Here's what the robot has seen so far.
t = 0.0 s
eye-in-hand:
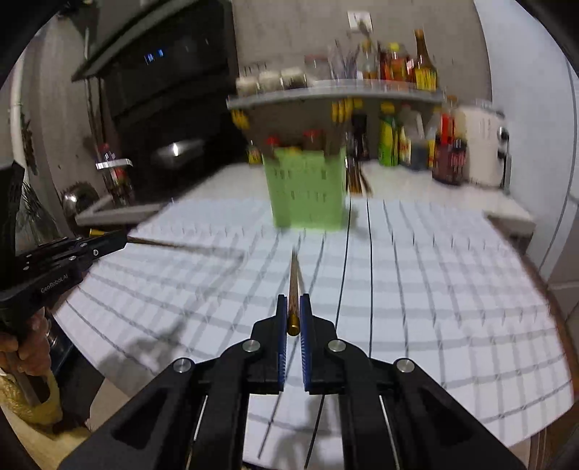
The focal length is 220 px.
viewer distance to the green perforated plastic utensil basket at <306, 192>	38 cm
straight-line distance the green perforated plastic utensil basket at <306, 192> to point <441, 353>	32 cm
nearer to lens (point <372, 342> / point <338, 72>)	Point <372, 342>
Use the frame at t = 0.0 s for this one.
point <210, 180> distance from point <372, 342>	81 cm
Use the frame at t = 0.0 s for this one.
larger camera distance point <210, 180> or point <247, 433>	Point <210, 180>
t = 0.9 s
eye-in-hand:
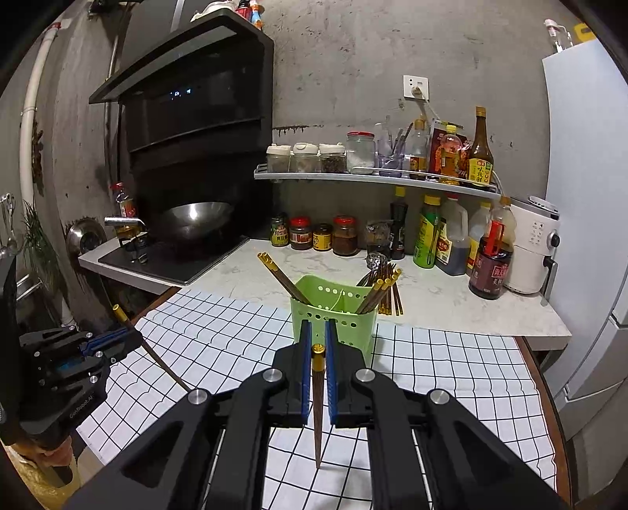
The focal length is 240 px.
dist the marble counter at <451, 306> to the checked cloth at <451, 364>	22 cm
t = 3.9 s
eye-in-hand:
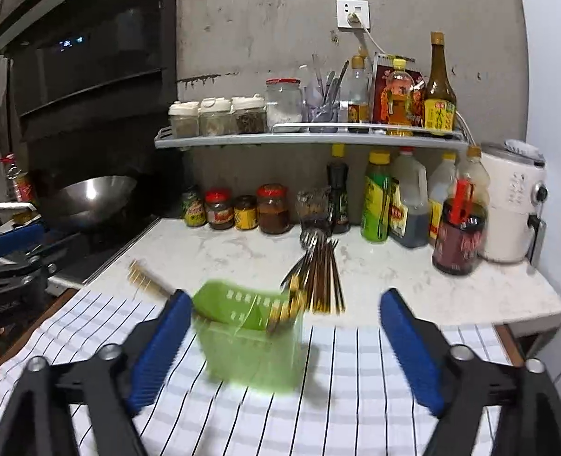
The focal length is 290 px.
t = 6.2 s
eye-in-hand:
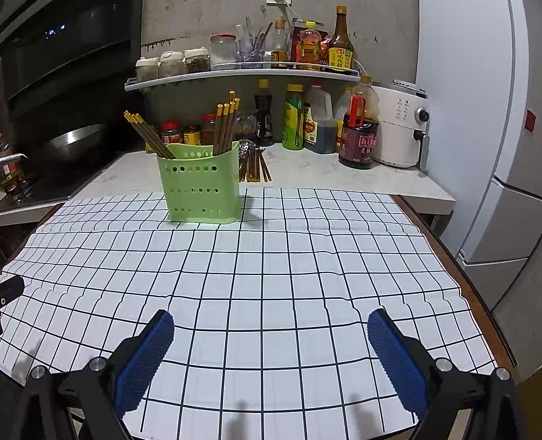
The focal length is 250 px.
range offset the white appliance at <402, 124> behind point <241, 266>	32 cm
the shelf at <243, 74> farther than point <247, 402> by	49 cm
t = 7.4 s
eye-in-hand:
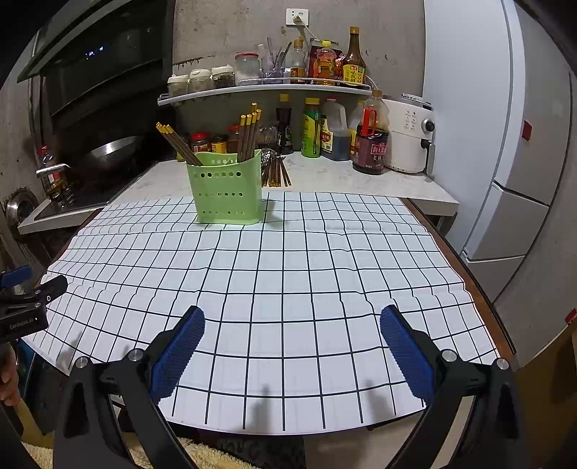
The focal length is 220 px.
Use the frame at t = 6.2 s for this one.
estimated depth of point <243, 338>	25 cm
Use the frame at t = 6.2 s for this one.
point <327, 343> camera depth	24 cm
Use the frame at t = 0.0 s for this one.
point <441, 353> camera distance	18 cm
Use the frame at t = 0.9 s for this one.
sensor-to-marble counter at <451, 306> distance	57 cm
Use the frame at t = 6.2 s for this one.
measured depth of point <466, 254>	56 cm
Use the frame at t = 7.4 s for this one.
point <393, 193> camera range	59 cm
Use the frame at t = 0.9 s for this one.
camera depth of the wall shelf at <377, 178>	65 cm
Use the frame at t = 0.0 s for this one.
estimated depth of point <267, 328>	9 cm
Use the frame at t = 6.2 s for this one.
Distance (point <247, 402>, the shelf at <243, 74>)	81 cm
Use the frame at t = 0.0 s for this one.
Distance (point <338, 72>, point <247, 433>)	91 cm
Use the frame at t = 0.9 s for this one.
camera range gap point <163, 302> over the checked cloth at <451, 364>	17 cm
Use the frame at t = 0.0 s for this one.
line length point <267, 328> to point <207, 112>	104 cm
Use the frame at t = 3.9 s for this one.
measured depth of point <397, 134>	61 cm
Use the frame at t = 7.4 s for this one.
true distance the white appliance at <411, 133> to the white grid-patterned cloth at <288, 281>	69 cm
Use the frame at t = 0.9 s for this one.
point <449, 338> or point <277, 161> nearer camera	Point <449, 338>
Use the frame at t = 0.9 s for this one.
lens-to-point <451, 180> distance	61 cm
